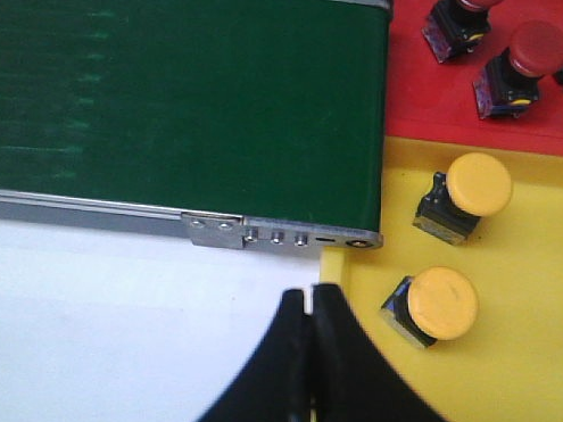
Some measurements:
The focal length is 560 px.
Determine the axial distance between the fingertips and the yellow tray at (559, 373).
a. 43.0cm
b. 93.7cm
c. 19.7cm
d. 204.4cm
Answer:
c
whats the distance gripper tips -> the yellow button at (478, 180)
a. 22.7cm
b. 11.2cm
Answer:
a
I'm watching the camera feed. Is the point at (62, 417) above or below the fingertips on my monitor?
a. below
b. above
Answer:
a
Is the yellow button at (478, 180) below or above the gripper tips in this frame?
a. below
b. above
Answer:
b
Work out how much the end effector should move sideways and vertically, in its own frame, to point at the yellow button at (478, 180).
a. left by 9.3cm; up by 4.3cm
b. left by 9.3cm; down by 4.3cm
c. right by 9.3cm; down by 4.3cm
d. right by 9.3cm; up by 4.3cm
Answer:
c
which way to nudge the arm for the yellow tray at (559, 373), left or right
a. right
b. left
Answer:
a
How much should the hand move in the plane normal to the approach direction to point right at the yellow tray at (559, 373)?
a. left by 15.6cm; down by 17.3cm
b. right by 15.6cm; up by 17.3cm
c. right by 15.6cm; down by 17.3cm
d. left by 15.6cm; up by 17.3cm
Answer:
c
